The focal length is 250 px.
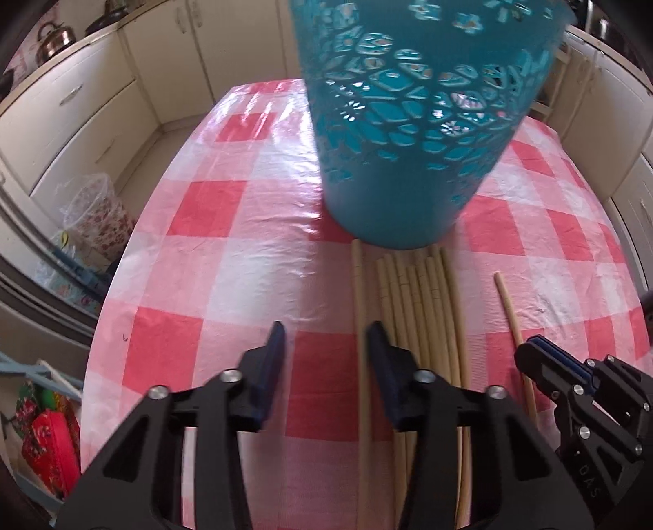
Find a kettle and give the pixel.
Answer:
(55, 39)

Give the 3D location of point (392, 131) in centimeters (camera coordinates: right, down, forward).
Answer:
(2.4, -4.8, 7.9)

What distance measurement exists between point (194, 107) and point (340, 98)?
1316 millimetres

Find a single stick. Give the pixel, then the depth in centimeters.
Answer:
(508,309), 12.9 centimeters

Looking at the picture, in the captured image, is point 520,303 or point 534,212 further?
point 534,212

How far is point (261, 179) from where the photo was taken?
0.187 metres

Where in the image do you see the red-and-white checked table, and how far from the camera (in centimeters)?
(229, 285), 14.4 centimeters

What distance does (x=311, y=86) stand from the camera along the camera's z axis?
0.288ft

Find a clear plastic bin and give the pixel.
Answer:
(97,208)

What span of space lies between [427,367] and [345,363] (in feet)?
0.144

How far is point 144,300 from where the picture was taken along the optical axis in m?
0.137

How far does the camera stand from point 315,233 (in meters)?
0.161

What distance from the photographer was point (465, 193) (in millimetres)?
107

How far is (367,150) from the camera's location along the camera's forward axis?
3.70 inches

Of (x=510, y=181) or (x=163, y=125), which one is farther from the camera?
(x=163, y=125)

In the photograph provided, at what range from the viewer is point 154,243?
0.521 ft

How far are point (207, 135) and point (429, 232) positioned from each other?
0.768ft

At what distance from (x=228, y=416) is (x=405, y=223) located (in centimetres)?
11.9

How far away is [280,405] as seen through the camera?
111 millimetres

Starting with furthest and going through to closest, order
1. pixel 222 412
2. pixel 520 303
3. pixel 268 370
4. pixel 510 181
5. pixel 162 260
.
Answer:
1. pixel 510 181
2. pixel 162 260
3. pixel 520 303
4. pixel 268 370
5. pixel 222 412

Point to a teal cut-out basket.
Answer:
(408, 142)

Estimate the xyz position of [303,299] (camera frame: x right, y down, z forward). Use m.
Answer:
(-0.012, 0.019, 0.139)
